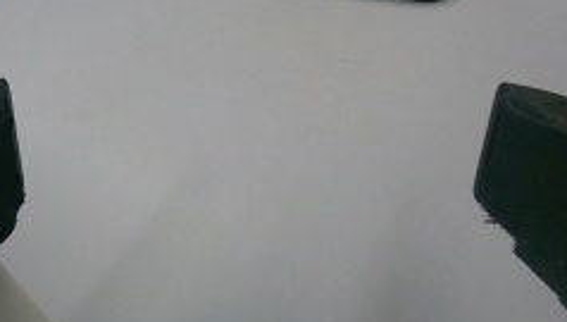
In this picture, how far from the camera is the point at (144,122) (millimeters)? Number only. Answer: 239
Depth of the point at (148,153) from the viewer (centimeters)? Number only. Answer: 22.5
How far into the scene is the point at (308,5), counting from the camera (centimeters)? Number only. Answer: 28.2
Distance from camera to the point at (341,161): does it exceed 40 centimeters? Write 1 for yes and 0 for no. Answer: 0
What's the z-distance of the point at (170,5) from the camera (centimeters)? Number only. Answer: 30.4
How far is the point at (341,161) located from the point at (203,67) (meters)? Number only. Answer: 0.094
